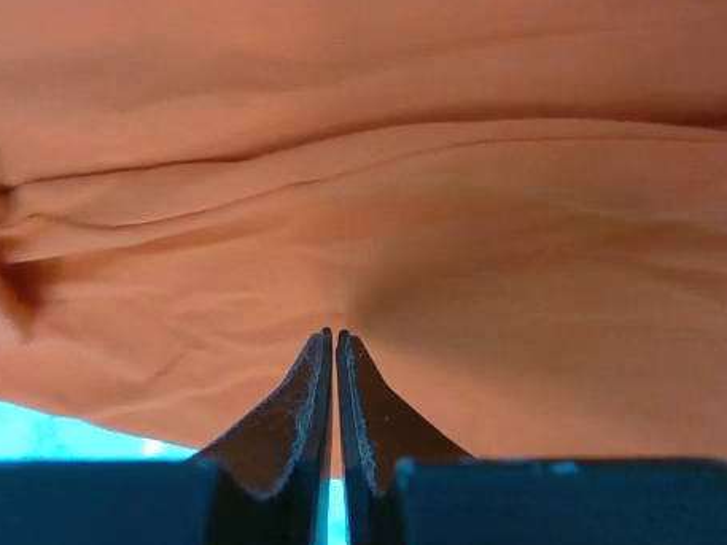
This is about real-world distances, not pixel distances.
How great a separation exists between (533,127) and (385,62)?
3.2cm

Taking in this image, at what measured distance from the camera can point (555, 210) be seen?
4.82 inches

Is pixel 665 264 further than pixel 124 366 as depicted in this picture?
No

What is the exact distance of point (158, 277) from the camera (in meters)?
0.182

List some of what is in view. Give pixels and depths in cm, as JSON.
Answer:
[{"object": "orange fabric", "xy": [393, 89], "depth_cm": 12.7}]

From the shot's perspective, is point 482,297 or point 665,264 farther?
point 482,297

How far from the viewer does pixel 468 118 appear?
122mm

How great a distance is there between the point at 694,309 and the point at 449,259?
0.160ft

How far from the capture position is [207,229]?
6.56 inches

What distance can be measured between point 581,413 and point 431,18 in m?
0.092

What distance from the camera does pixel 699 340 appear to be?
123 mm

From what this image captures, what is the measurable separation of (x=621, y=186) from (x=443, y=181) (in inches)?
1.37

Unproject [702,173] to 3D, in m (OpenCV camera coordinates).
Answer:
(0.057, -0.017, 0.106)

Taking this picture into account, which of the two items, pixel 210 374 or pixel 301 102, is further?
pixel 210 374

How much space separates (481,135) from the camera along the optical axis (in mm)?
121

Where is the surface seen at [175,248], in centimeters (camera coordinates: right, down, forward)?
(-5.3, -0.7, 17.4)

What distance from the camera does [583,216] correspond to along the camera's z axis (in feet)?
0.396

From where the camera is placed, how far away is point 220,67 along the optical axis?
14.4 cm
